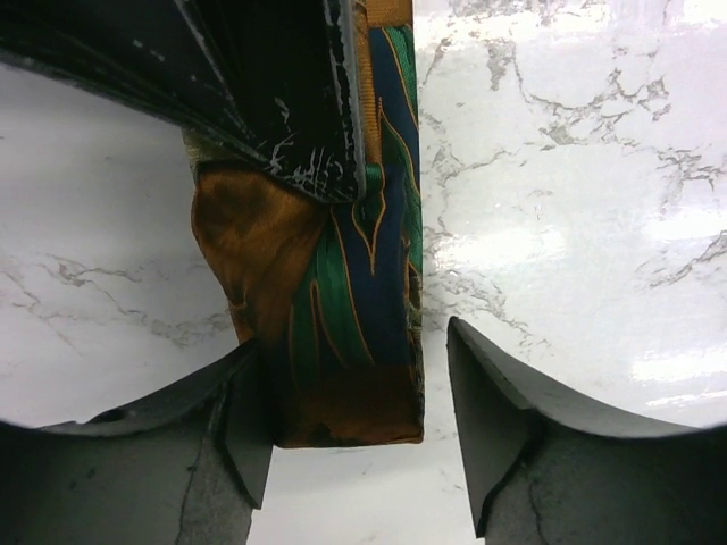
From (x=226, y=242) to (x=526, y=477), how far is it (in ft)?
0.276

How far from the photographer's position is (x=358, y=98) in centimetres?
8.9

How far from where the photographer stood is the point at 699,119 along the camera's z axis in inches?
5.62

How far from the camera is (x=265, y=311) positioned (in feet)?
0.382

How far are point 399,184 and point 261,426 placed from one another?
0.233 feet

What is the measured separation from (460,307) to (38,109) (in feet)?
0.469

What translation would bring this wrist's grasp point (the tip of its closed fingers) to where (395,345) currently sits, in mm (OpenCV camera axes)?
(8, 0, -32)

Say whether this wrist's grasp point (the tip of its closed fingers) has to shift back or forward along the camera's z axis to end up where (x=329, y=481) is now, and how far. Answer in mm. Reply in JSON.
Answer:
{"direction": "forward", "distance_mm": 30}

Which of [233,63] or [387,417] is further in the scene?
[387,417]

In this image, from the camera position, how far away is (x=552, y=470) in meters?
0.063

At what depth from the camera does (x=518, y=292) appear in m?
0.158

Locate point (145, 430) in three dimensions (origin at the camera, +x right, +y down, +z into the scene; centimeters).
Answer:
(-3.1, 2.2, 6.2)

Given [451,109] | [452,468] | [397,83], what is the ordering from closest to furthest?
[397,83], [451,109], [452,468]

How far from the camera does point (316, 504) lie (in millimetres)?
183

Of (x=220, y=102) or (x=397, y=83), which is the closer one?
(x=220, y=102)

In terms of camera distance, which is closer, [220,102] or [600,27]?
[220,102]

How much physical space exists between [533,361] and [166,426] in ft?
0.451

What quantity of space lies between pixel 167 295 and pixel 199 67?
8.8 centimetres

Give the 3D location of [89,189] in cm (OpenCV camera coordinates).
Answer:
(-8.5, -2.6, 13.4)

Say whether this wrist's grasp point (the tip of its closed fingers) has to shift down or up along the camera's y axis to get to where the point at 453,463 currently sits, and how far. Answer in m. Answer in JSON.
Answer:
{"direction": "down", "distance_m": 0.059}

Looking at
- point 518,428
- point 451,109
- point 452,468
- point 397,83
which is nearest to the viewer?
point 518,428

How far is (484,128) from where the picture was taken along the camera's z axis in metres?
0.138

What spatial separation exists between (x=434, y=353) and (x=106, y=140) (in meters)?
0.127

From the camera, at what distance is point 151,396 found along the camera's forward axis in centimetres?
8.6

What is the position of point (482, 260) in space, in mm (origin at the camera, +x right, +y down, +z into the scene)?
(38, -5, 153)

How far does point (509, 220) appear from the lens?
149 millimetres

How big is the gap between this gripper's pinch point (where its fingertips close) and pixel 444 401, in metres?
0.048
